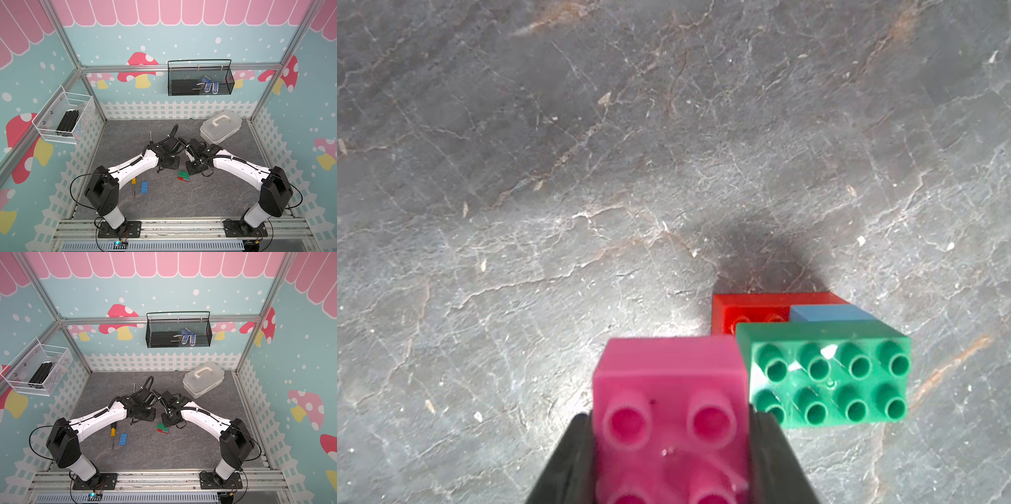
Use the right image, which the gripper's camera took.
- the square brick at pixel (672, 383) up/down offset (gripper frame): up by 2.2 cm
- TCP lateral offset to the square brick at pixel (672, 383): right by 0.1 cm
